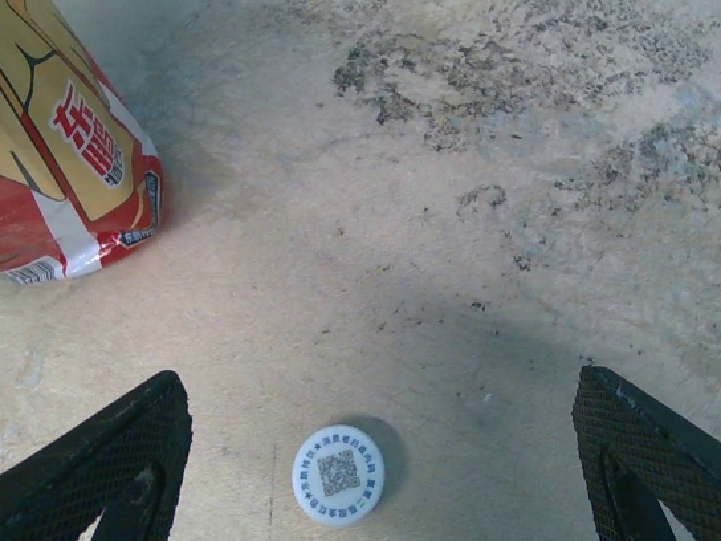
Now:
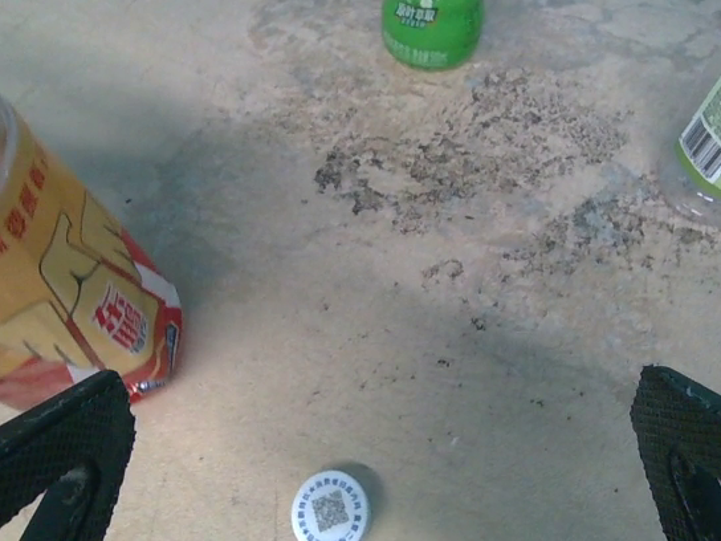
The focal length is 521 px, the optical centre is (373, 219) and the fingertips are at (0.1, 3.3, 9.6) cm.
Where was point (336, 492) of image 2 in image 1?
[346, 451]
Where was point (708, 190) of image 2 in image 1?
out of view
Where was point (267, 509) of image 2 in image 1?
[263, 463]
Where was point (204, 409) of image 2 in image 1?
[192, 342]
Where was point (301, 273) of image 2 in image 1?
[313, 190]
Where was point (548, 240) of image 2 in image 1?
[608, 170]
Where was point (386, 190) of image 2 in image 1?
[418, 97]
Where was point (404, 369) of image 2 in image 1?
[432, 310]
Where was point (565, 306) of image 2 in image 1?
[625, 249]
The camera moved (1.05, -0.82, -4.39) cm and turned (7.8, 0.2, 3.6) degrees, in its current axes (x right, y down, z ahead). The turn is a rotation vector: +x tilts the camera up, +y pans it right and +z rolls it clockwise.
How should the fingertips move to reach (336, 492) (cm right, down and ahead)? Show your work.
Match in image 1: (346, 451)
Lens distortion: small
With the camera's turn undone = (346, 451) rotated by (-7.8, -0.2, -3.6) degrees = (360, 544)
Shift in y = 544 - 492 = 52 px
Pixels from centre = 544 - 219 = 325 px
Depth = (focal length * move down - pixels from centre * move ahead) / shift = (521 * (-0.82) - 325 * (-4.39)) / 52 = (-427.22 - (-1426.75)) / 52 = 999.53 / 52 = 19.2 cm
Right of the camera = (x - centre x) * depth / focal length = (336 - 373) * 19.2 / 521 = -1.4 cm
Down from the camera = (y - centre y) * depth / focal length = (492 - 219) * 19.2 / 521 = 10.1 cm
From the fingertips = (right, down, depth) - fingertips = (-1.4, 10.1, 19.2) - (0.1, 3.3, 9.6) = (-1.5, 6.8, 9.6) cm
Would closing now pinch that exact spot? no
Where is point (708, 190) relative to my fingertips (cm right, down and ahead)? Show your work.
Match in image 1: out of view, so can't triangulate
Estimated depth ~ 25.4 cm
Right of the camera ~ 16.5 cm
Down from the camera ~ -1.5 cm
From the fingertips = (right, down, depth) - fingertips = (16.5, -1.5, 25.4) - (0.1, 3.3, 9.6) = (16.4, -4.8, 15.8) cm
Would closing now pinch that exact spot? no
